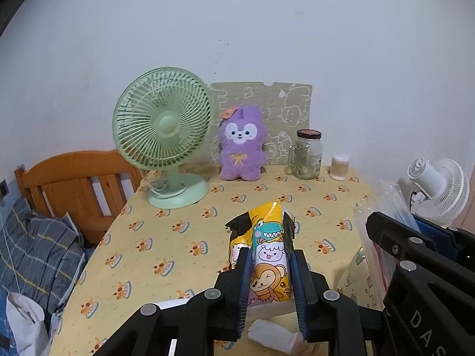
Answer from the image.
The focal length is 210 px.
Q1. Poking the green desk fan @ [161, 118] so it drifts toward the purple plush rabbit @ [241, 135]: left or right side, as the camera sees it?
A. left
B. right
A1. A

Q2. Which way does the green desk fan @ [161, 118] slide in the picture if it's pulled toward the cartoon-animal packet @ [266, 228], left or right?
A. left
B. right
A2. B

Q3. With depth measured from the camera, does `depth(the purple plush rabbit @ [241, 135]) > depth(the cartoon-animal packet @ [266, 228])` hold?
A. no
B. yes
A3. B

Q4. A caption banner slides in from one edge of the photo. From which edge, top or bottom, must it come to cover the cartoon-animal packet @ [266, 228] before the purple plush rabbit @ [241, 135]?
A. bottom
B. top
A4. A

